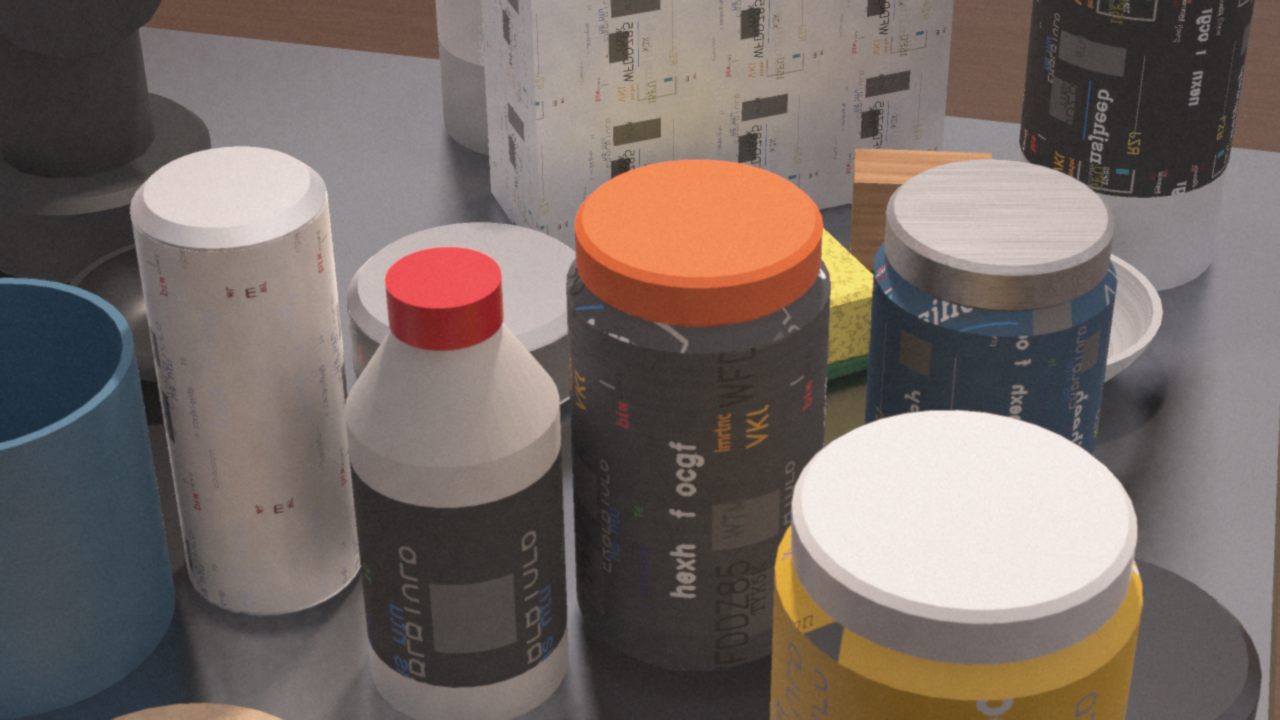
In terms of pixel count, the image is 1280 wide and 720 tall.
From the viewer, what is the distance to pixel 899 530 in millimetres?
465

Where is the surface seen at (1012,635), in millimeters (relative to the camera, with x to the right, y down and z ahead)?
(76, 56, 445)

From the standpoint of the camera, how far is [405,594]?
1.923ft

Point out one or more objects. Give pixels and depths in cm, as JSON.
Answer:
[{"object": "jar", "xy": [692, 403], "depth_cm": 56.8}]

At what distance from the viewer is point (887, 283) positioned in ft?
2.03

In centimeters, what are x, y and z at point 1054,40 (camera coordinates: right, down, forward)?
(14.4, -11.1, 75.9)

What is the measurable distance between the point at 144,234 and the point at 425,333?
0.286ft

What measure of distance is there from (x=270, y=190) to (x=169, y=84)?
37.4cm

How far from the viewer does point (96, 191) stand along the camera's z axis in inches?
31.23

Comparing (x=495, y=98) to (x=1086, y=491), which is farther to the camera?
(x=495, y=98)

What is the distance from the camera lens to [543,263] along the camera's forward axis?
2.455 ft

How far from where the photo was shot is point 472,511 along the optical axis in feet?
1.86

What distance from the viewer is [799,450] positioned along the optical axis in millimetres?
592

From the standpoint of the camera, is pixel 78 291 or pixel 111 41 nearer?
pixel 78 291

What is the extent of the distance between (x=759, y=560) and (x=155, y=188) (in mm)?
194

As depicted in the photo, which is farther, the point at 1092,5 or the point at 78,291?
the point at 1092,5

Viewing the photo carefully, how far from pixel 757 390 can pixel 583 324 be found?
4.9cm

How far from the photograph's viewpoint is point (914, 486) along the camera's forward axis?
47.8 cm
